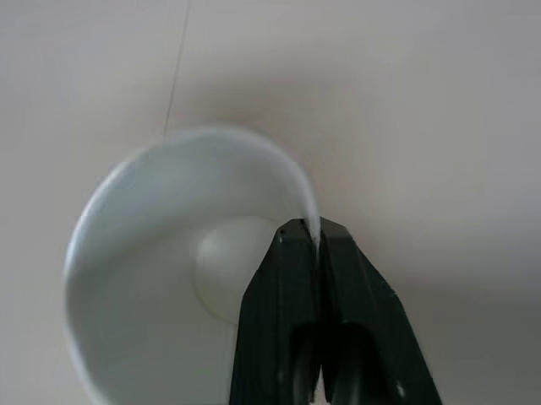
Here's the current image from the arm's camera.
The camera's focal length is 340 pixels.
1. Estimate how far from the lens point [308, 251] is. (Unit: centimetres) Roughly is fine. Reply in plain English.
The z-distance from the camera to point [308, 251] is 7cm.
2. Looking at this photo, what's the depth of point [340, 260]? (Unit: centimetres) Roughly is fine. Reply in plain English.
From the lens, point [340, 260] is about 7cm away.
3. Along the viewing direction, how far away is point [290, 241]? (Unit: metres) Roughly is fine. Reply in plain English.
The distance between the lens and point [290, 241] is 0.07m.
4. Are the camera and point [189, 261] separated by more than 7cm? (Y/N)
Y
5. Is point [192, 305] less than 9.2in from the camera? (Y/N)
Y
